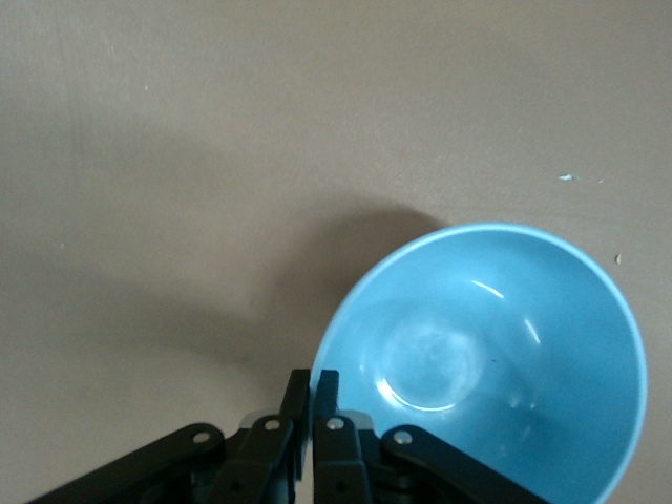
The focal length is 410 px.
What distance is point 243,354 from the camera at? Answer in cm.
Answer: around 19.7cm
closer one? point 166,74 / point 522,124
Answer: point 166,74
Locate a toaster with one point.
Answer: I can't see the toaster here.
Find a bowl and give the pixel.
Answer: 494,357
